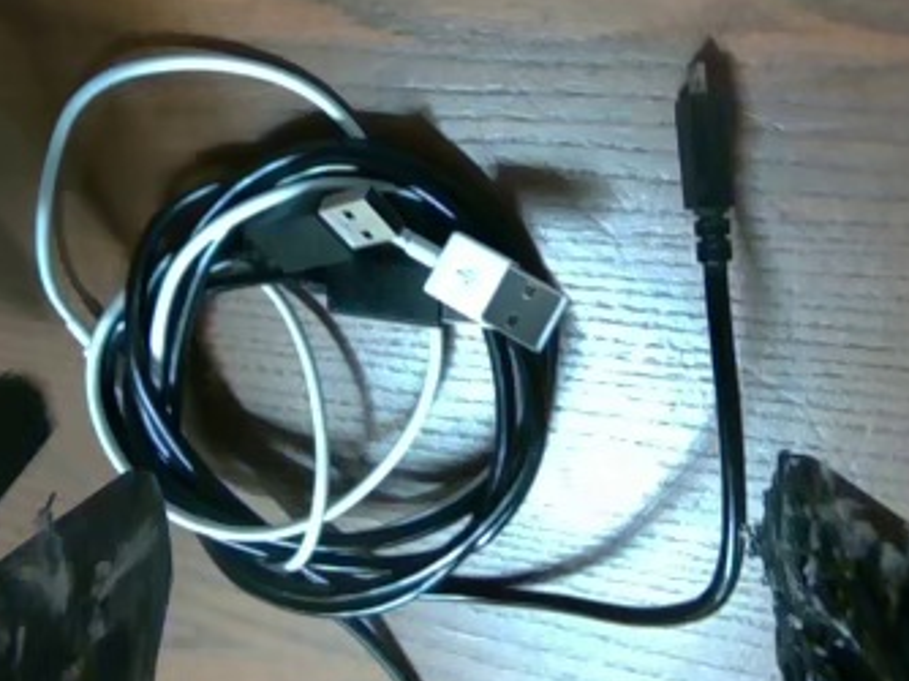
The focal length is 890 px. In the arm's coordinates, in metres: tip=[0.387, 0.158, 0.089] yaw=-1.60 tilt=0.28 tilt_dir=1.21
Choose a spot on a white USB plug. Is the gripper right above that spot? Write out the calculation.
White USB plug: at (477, 281)
Where the gripper would land: (576, 258)
Gap right in the image ≈ -0.017 m
Gap up in the image ≈ 0.001 m
Image right, in the arm's axes = (cos(yaw), sin(yaw)) = (cos(-1.60), sin(-1.60)) = (-0.029, -1.000)
Image up, in the arm's axes = (-sin(yaw), cos(yaw)) = (1.000, -0.029)
Move = gap right × image right + gap up × image up = -0.017 × (-0.029, -1.000) + 0.001 × (1.000, -0.029) = (0.001, 0.017) m
New position = tip + move = (0.387, 0.158) + (0.001, 0.017) = (0.388, 0.175) m
Distance to move = √(0.001² + 0.017²) = 0.017 m
Lined up (within 0.02 m)? 0.017 < 0.02, so yes
